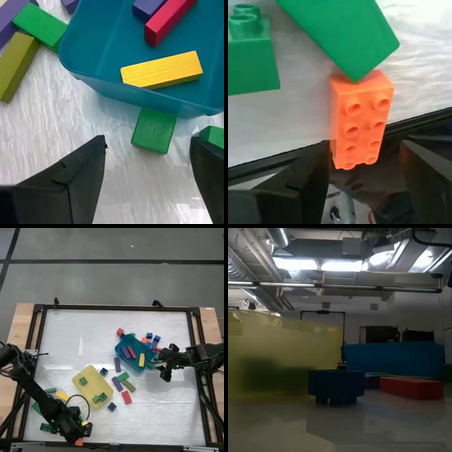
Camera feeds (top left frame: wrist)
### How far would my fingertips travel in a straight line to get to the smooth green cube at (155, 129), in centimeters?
5.8 cm.

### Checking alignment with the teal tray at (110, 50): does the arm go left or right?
Left.

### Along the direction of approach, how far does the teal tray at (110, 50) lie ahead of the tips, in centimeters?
12.6 cm.

